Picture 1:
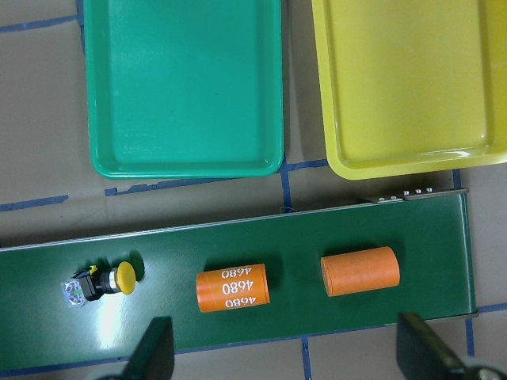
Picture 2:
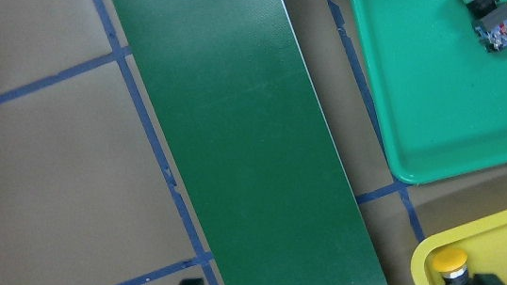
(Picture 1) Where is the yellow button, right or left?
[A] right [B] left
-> [B]
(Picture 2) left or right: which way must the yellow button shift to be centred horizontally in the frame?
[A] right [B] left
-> [B]
